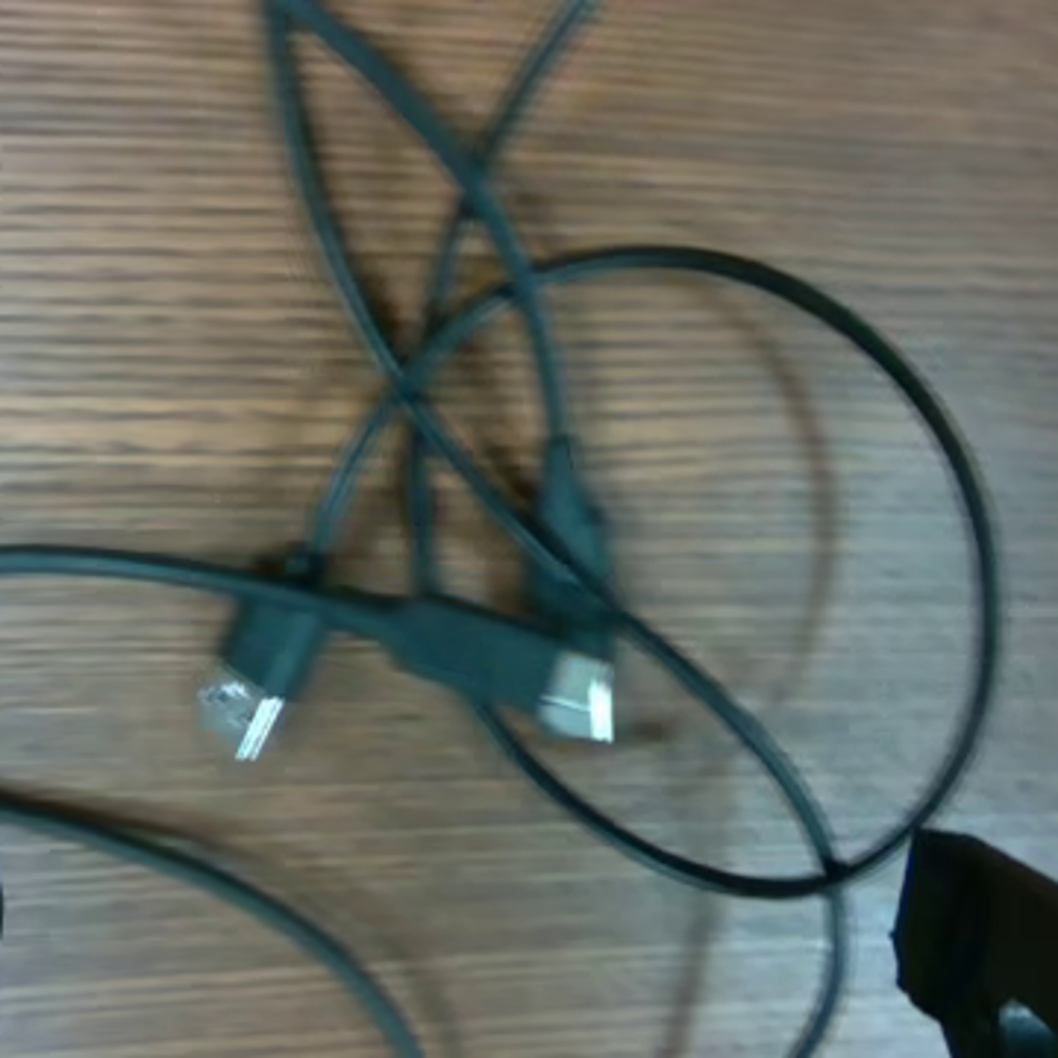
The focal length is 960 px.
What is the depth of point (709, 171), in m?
0.152
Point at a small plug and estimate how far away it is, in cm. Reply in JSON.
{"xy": [274, 636], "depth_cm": 14.7}
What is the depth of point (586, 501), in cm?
15.6
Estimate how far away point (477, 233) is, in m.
0.148
